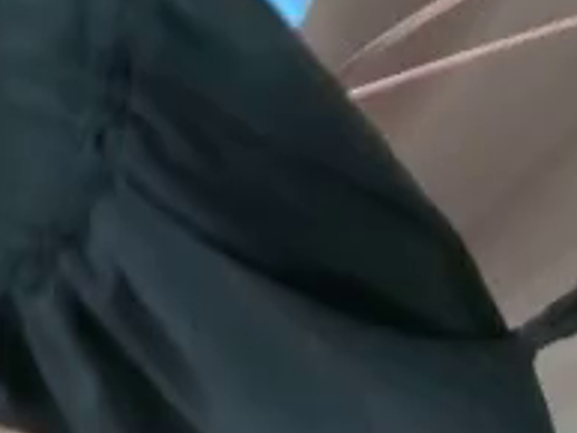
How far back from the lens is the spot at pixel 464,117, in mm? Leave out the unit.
1001
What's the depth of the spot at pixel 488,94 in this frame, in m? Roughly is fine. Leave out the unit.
0.95
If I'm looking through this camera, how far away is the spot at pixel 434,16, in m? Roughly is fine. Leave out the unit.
0.96
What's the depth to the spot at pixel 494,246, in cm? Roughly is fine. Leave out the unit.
108
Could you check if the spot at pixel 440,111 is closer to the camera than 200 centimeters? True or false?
true
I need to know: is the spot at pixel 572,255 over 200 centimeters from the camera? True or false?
false
